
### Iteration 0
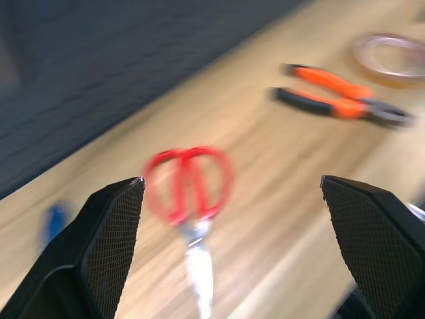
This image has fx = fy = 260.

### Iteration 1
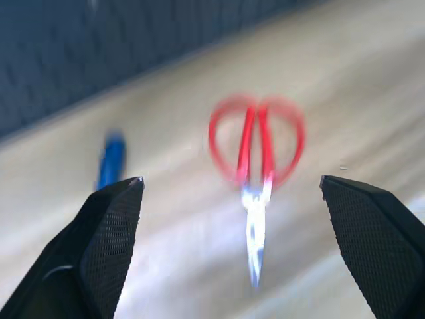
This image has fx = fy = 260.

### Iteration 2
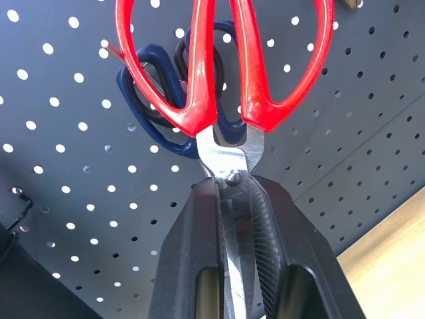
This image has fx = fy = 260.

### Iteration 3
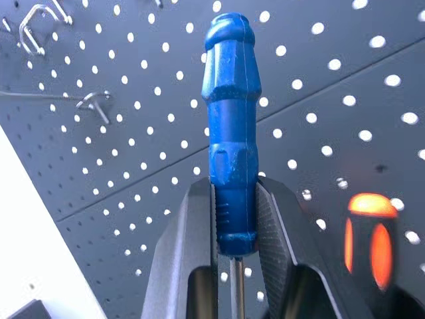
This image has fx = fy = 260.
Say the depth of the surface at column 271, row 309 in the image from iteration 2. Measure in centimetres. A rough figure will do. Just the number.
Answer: 7
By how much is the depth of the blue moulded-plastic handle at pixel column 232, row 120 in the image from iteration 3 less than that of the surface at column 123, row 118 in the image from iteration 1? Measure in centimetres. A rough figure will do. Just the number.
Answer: 18
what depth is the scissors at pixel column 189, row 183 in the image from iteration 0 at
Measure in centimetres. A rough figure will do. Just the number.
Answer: 28
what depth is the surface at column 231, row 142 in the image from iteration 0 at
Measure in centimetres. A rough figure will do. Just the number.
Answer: 30
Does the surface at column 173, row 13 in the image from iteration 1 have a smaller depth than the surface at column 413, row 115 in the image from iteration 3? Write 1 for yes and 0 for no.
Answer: 0
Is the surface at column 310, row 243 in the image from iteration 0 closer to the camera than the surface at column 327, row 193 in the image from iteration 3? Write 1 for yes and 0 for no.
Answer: 0
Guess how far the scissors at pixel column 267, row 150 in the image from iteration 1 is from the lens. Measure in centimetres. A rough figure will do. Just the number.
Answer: 25
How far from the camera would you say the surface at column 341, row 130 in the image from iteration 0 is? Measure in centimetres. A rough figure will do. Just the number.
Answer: 30
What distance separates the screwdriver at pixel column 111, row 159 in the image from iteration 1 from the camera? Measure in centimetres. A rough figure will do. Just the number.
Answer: 25
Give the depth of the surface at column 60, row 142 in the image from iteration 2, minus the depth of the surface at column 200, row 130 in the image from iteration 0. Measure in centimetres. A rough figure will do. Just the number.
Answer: -13
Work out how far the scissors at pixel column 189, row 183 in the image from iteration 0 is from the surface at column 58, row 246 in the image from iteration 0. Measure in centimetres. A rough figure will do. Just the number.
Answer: 22
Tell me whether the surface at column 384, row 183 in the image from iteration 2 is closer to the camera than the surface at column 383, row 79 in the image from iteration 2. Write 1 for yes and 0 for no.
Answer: 0
